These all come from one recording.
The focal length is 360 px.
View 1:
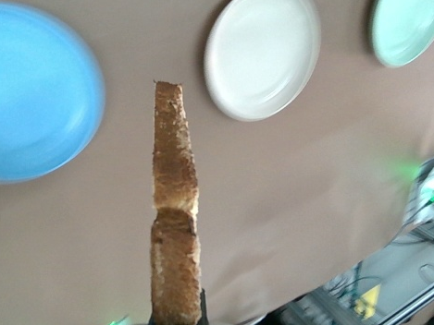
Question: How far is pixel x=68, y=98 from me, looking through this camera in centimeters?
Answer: 43.7 cm

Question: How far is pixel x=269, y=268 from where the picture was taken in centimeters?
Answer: 82.6 cm

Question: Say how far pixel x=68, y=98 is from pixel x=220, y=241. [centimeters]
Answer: 40.1 cm

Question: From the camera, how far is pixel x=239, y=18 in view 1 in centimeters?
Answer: 50.5 cm

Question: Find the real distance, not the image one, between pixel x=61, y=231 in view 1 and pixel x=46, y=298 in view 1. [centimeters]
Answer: 12.7 cm

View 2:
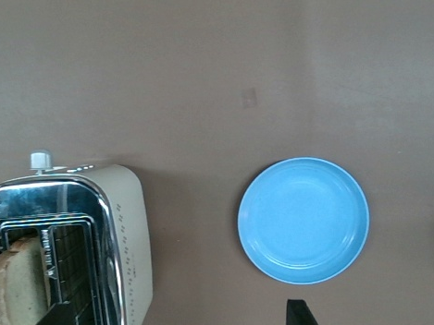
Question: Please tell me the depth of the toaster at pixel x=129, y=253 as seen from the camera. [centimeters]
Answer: 43.1 cm

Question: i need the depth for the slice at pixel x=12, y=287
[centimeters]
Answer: 35.9 cm

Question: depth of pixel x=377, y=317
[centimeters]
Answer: 58.1 cm

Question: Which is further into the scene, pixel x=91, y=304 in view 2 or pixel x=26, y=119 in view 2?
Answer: pixel x=26, y=119 in view 2

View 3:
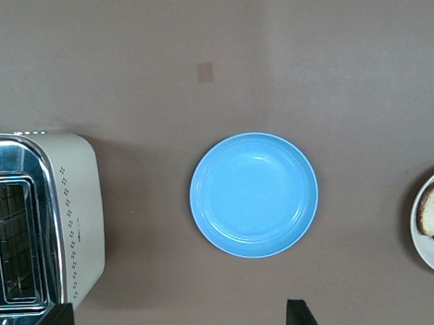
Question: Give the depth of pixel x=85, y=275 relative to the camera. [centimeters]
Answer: 47.1 cm

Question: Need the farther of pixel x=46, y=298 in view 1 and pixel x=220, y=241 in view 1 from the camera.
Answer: pixel x=220, y=241 in view 1

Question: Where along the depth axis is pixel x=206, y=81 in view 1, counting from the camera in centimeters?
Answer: 53.7 cm

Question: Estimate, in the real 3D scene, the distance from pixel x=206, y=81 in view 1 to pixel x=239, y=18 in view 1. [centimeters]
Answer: 9.8 cm

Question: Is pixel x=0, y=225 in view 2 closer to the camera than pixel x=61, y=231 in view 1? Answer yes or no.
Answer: yes

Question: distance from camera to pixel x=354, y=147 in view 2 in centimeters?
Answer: 56.2 cm

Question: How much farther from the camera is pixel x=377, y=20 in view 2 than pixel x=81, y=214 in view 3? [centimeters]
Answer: 8.7 cm

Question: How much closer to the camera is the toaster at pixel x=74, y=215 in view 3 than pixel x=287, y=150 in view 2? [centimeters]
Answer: 12.2 cm

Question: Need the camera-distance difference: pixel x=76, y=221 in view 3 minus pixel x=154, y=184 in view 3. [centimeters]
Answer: -12.8 cm

